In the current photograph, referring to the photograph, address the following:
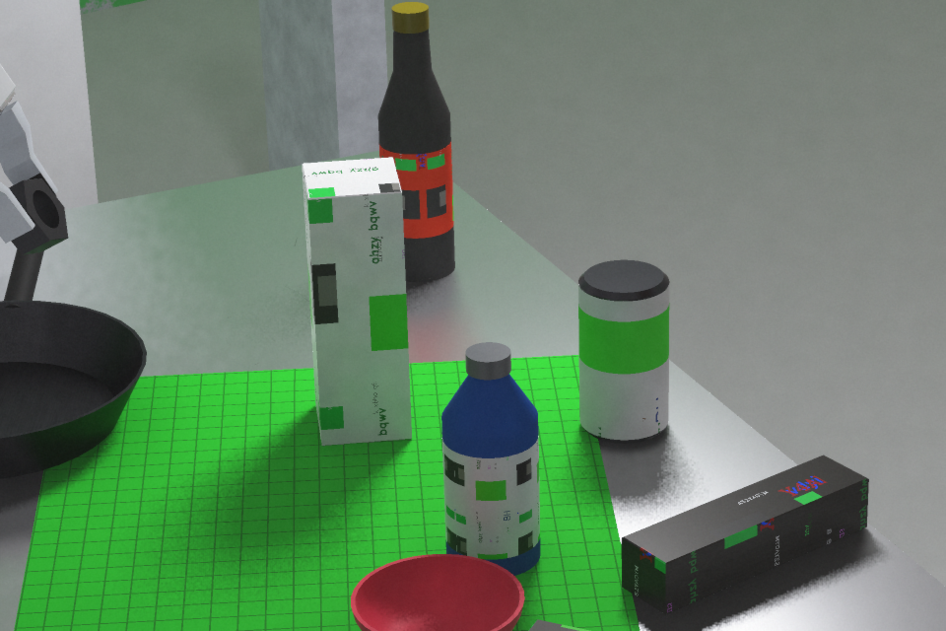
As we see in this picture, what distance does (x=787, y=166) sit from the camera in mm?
4358

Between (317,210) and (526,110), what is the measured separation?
9.109 feet

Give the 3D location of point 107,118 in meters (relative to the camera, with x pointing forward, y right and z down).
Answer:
(4.642, -0.643, -0.346)

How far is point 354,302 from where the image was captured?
1.90 metres

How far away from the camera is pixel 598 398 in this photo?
192.8cm

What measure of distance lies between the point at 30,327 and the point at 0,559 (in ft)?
1.04

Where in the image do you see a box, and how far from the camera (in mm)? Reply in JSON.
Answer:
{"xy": [743, 533], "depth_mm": 1742}

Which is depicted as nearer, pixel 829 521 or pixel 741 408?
pixel 829 521

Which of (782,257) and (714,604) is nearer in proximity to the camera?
(714,604)

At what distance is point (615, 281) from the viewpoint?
1906mm

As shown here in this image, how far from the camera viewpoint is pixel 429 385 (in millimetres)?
2034

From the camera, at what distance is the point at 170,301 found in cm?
219.0

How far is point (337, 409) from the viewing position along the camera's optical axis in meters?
1.94

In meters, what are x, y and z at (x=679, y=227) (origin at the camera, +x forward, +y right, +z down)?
(4.138, 0.324, -0.138)

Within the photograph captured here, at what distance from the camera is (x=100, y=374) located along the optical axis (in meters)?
2.05

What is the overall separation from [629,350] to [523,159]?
2.53m

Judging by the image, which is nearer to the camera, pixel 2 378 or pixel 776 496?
pixel 776 496

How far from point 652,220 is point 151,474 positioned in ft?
7.63
